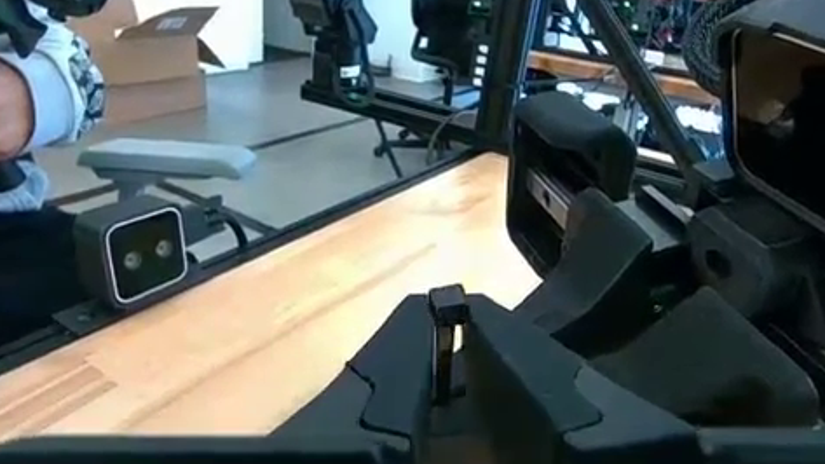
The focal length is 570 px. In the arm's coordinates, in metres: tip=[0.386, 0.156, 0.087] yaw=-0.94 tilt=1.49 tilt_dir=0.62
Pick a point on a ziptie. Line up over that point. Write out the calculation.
Ziptie: at (447, 307)
Going straight down, the gripper lands: below the image
Offset right in the image ≈ -0.005 m
Offset up in the image ≈ -0.006 m (measured in the arm's xy plane; from this camera angle, the point appears above the landing spot)
Image right, in the arm's axes = (cos(yaw), sin(yaw)) = (cos(-0.94), sin(-0.94)) = (0.590, -0.808)
Image up, in the arm's axes = (-sin(yaw), cos(yaw)) = (0.808, 0.590)
Move = offset right * image right + offset up * image up = -0.005 * (0.590, -0.808) + (-0.006) * (0.808, 0.590) = (-0.008, 0.001) m
Target = tip + move = (0.386, 0.156) + (-0.008, 0.001) = (0.378, 0.157) m
Distance to move = sqrt((-0.008)^2 + 0.001^2) = 0.008 m
Lined up before moving (within 0.02 m)? 0.008 < 0.02, so yes
